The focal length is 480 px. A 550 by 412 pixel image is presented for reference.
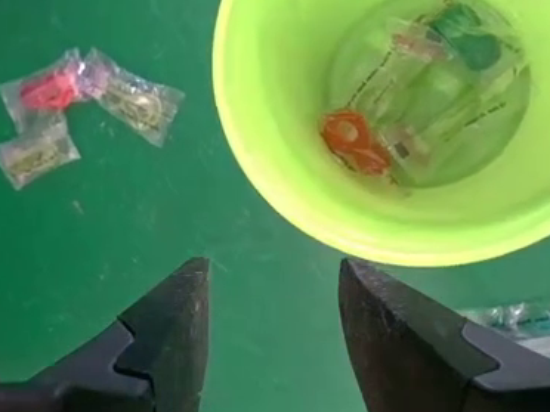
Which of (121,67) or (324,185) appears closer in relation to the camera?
(324,185)

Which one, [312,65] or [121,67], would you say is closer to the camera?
[312,65]

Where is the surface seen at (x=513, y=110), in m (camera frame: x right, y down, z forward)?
(0.121, -0.049, 0.252)

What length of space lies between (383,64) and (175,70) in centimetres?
13.4

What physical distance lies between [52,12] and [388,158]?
25.9cm

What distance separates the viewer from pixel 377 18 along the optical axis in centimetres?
26.1

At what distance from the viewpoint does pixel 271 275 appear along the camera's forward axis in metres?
0.31

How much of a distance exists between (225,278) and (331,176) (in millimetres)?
120

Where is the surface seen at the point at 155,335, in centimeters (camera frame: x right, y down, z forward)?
(-1.7, 1.9, 6.9)

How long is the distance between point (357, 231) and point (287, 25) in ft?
0.34

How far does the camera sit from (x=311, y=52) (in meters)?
0.25

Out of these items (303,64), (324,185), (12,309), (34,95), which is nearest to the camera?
(324,185)

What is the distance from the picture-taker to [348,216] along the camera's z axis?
19.1cm

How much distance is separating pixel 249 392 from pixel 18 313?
7.92 inches

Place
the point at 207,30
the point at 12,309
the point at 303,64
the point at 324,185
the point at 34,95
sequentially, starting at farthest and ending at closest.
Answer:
1. the point at 12,309
2. the point at 34,95
3. the point at 207,30
4. the point at 303,64
5. the point at 324,185

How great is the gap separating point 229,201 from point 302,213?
0.458 ft

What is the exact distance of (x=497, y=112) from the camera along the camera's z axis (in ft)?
0.84

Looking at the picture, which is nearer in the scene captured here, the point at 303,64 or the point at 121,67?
the point at 303,64

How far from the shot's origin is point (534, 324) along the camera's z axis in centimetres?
26.3

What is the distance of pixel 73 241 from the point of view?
1.149 feet

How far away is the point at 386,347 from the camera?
0.08 metres

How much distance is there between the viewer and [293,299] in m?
0.30

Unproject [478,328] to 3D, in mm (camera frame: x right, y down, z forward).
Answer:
(30, 18, 74)
